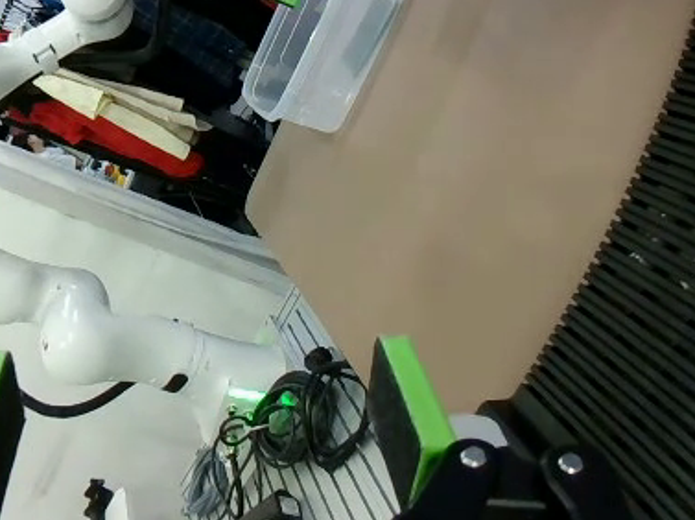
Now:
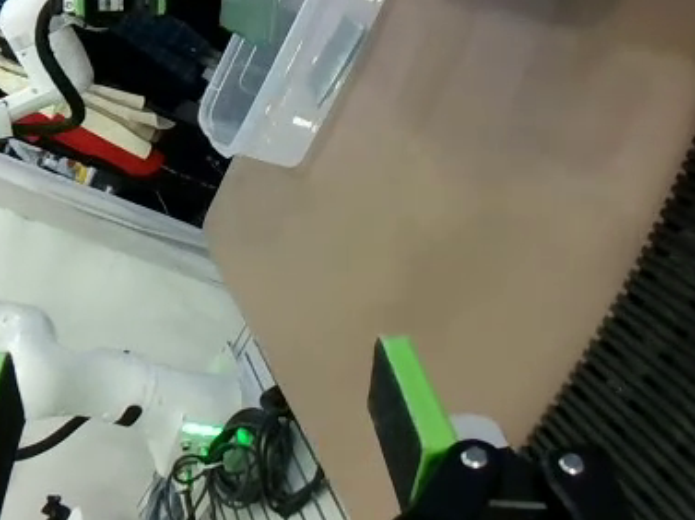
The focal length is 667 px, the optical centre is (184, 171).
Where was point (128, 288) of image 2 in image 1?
[167, 285]
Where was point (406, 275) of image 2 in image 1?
[443, 208]
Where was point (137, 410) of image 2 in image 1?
[182, 378]
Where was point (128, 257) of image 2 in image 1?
[167, 254]
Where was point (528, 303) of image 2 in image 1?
[554, 210]
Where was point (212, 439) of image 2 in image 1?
[258, 403]
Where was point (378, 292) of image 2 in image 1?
[418, 227]
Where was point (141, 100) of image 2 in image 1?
[179, 102]
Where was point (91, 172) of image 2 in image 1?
[129, 177]
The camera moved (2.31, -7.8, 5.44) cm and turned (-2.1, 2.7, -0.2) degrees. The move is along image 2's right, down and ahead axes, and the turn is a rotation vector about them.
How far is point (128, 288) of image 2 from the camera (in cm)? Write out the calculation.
In image 1: (167, 285)
Lens distortion: small
Corrected for the turn = (167, 285) rotated by (2.1, -2.7, 0.2) degrees = (135, 260)
Shift in y = 260 − 288 = -28 px
Pixels from centre = 260 − 171 = 89 px
Depth = (focal length × move down − pixels from centre × move ahead) ÷ shift = (667 × (-7.8) − 89 × 5.44) ÷ (-28) = (-5202.6 − 484.16) ÷ (-28) = -5686.76 ÷ (-28) = 203.1 cm
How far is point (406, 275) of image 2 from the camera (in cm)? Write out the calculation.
In image 1: (443, 208)
Lens distortion: too large to triangulate
Estimated depth ≈ 56.3 cm
